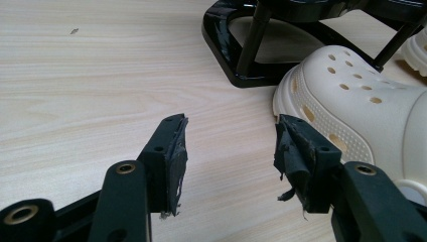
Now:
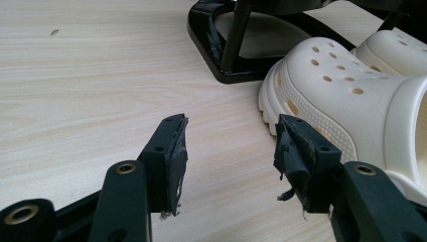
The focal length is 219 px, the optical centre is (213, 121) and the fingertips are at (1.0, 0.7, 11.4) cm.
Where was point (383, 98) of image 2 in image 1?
[402, 108]
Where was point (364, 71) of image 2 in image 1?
[381, 80]
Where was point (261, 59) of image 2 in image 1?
[276, 65]
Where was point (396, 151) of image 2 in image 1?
[415, 161]
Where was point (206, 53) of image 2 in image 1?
[221, 57]
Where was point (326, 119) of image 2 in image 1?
[343, 127]
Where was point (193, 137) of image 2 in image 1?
[209, 139]
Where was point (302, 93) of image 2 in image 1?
[319, 100]
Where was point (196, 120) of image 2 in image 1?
[212, 122]
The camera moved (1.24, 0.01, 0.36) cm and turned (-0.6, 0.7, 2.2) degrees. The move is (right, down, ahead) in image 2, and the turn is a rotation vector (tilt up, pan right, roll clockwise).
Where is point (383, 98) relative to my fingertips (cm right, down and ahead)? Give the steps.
Same point in image 1: (402, 108)
Lens distortion: small
Without the rotation = (402, 108) rotated by (0.6, -0.7, -2.2) degrees = (397, 99)
Disparity in x = 397 - 383 = 14 px
Pixels from centre = 397 - 213 = 184 px
Depth = (focal length × move right - pixels from centre × move ahead) / disparity = (219 × 1.24 - 184 × 0.36) / 14 = (271.56 - 66.24) / 14 = 205.32 / 14 = 14.7 cm
Right of the camera = (x - centre x) × depth / focal length = (383 - 213) × 14.7 / 219 = 11.4 cm
Down from the camera = (y - centre y) × depth / focal length = (98 - 121) × 14.7 / 219 = -1.5 cm
Offset = (right, down, depth) - fingertips = (11.4, -1.5, 14.7) - (1.0, 0.7, 11.4) = (10.4, -2.2, 3.3) cm
If I closed now, would that point be between the fingertips? no
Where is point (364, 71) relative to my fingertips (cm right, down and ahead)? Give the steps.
Same point in image 1: (381, 80)
Lens distortion: small, but the point shifts too little to triangulate reliably
Depth by eye ≈ 18.8 cm
Right of the camera = (x - centre x) × depth / focal length = (364 - 213) × 18.8 / 219 = 13.0 cm
Down from the camera = (y - centre y) × depth / focal length = (71 - 121) × 18.8 / 219 = -4.3 cm
Offset = (right, down, depth) - fingertips = (13.0, -4.3, 18.8) - (1.0, 0.7, 11.4) = (12.0, -5.0, 7.4) cm
If I closed now, would that point be between the fingertips? no
